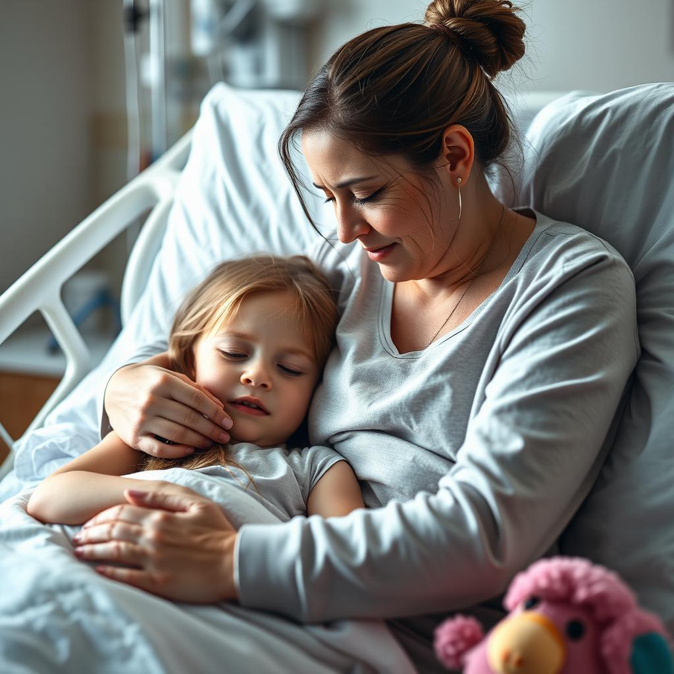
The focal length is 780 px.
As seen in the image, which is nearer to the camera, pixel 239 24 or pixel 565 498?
pixel 565 498

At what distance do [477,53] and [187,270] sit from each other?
2.35ft

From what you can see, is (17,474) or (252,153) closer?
(17,474)

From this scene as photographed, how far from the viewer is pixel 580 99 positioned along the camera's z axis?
123cm

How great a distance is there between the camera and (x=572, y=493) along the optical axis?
2.90ft

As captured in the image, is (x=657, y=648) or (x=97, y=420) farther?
(x=97, y=420)

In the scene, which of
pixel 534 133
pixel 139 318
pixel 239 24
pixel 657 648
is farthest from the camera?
pixel 239 24

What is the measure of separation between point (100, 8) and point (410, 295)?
6.57 ft

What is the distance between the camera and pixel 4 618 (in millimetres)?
765

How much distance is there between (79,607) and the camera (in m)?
0.77

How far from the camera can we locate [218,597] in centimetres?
83

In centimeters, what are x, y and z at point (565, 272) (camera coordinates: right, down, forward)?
(28, -8, 94)

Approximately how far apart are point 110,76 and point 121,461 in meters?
1.97

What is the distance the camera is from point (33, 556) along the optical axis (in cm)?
86

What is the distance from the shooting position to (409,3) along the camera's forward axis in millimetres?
2227

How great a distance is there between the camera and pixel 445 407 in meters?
1.00

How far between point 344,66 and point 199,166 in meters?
0.67

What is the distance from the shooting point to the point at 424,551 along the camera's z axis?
32.2 inches

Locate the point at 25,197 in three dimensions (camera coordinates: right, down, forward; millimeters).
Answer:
(-1002, -451, 2502)

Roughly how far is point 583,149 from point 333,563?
719 millimetres

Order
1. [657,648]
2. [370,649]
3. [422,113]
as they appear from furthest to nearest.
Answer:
[422,113] > [370,649] > [657,648]

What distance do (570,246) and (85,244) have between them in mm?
922

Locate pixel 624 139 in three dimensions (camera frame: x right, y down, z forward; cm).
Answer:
(41, -29, 112)
